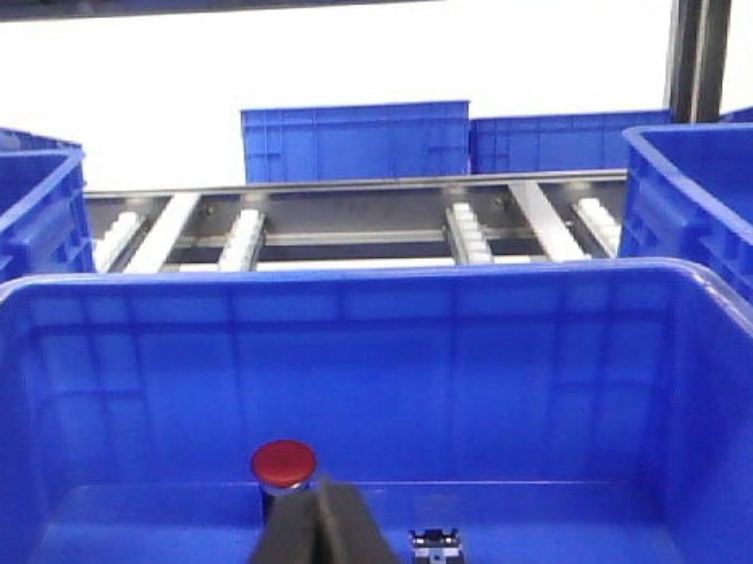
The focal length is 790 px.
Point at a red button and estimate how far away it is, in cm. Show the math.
Pixel: (283, 462)
Edges: (251, 464), (315, 464)
Size in the image = 315 - 251 = 64 px
Actual size ≈ 3.7 cm
Depth = focal length × actual size / size in the image = 790 × 3.7 / 64 = 45.7 cm
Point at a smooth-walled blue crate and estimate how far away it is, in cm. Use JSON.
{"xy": [614, 429], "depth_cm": 50.8}
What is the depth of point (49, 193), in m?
0.681
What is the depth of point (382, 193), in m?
1.093
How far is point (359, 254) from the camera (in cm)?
110.2
